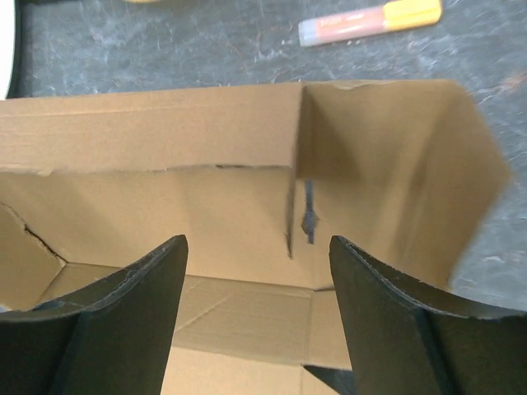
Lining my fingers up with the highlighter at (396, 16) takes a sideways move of 12 centimetres to the right.
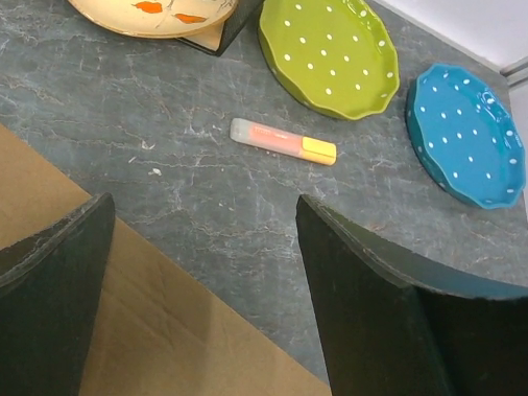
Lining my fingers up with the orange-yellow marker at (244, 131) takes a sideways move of 4 centimetres to the right.
